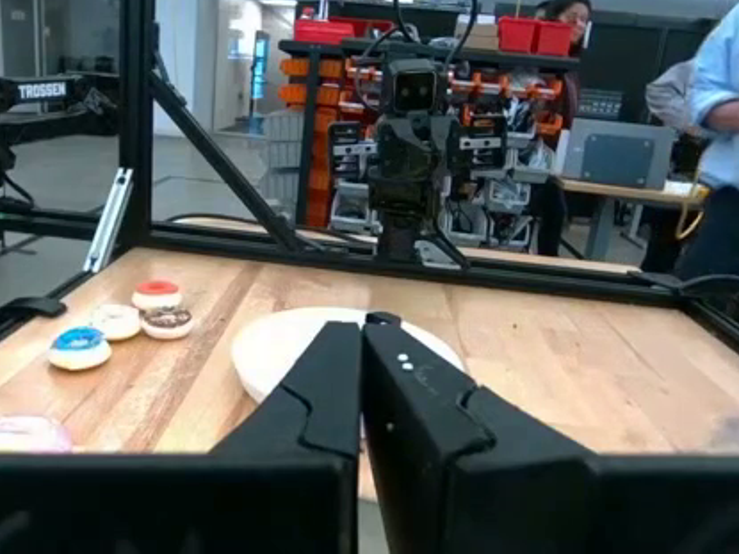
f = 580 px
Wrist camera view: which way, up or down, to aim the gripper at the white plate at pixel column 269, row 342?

down

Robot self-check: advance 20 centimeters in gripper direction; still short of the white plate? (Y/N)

Y

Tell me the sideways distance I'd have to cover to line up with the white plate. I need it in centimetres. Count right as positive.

-4.0

